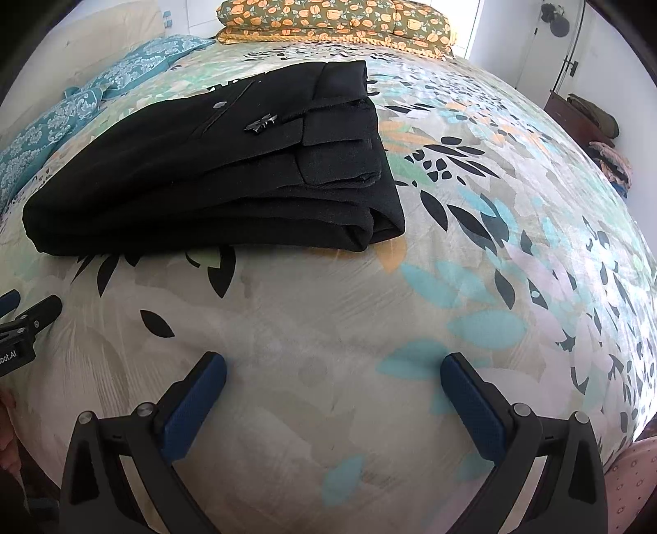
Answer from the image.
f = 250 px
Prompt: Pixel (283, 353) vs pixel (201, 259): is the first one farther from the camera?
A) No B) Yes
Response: A) No

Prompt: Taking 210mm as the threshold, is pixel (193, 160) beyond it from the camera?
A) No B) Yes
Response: A) No

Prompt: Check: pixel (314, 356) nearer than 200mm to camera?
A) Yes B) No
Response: A) Yes

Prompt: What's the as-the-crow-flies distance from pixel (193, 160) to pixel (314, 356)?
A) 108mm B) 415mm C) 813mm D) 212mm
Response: A) 108mm

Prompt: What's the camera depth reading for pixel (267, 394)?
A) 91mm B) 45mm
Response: A) 91mm

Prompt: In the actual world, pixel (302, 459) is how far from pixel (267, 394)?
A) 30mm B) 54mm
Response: A) 30mm

